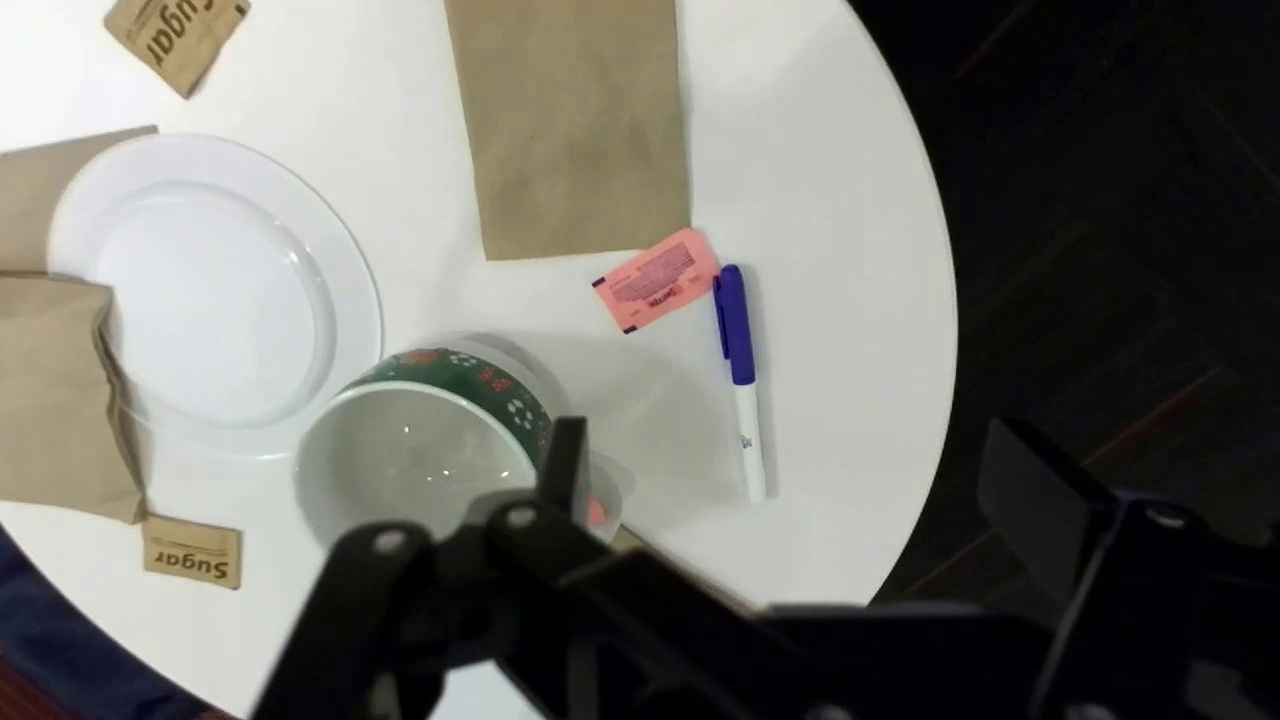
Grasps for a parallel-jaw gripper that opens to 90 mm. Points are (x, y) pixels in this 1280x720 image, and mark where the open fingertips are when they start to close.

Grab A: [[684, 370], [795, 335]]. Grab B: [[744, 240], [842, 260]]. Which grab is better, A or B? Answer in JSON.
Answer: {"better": "A", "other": "misses"}

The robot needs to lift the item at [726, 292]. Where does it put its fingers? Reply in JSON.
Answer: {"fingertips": [[715, 385], [775, 380]]}

